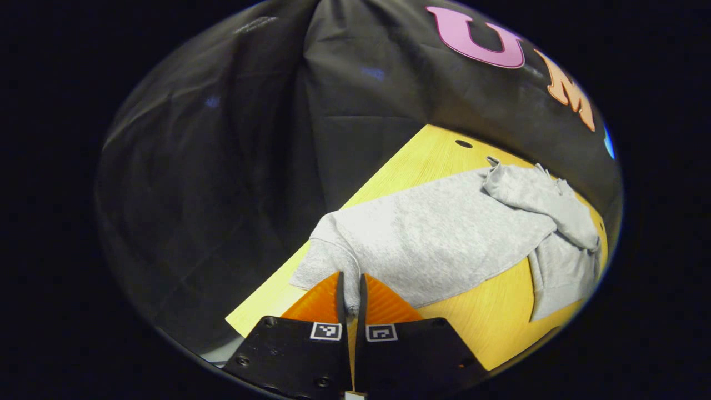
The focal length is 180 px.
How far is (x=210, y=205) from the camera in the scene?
12.14 inches

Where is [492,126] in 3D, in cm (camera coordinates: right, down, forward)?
(43.9, -28.3, 39.1)

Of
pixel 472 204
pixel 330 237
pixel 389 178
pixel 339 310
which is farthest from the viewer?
pixel 389 178

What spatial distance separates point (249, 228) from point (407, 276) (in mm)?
463

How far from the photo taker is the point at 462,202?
0.22 meters

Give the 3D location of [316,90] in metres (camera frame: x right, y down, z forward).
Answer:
(-0.115, -0.379, 0.415)

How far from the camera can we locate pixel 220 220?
1.137 feet

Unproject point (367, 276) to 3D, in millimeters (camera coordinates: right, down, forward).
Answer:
(10, 65, 129)

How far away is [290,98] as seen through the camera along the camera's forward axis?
38.6 cm

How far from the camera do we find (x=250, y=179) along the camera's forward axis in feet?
1.31

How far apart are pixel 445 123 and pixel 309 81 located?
46.3cm

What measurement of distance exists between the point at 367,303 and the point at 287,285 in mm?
89

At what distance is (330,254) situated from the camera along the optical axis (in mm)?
161

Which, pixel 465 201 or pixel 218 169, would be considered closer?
pixel 465 201

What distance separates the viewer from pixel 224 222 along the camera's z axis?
1.173 feet

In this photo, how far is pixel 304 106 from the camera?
17.17 inches

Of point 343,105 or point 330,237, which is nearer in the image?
point 330,237

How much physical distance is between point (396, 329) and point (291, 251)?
0.67 m

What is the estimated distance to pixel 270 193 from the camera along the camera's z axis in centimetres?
47.8

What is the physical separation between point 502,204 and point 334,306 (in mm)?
280

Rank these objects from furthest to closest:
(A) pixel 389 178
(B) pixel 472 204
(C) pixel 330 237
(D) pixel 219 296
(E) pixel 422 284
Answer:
(D) pixel 219 296 → (A) pixel 389 178 → (B) pixel 472 204 → (C) pixel 330 237 → (E) pixel 422 284

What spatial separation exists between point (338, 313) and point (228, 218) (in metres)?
0.43
